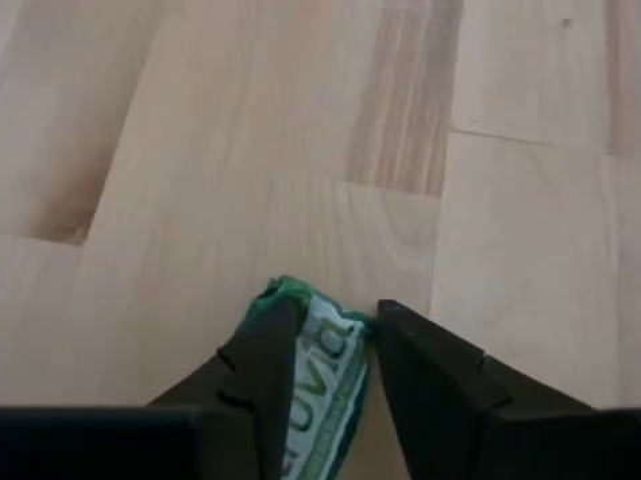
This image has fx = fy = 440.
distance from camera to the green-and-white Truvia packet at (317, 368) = 9.4 cm
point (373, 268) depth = 10.5 cm
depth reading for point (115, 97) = 11.0 cm
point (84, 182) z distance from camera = 10.4 cm
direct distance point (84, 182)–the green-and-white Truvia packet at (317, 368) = 7.2 cm
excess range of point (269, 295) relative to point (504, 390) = 3.6 cm
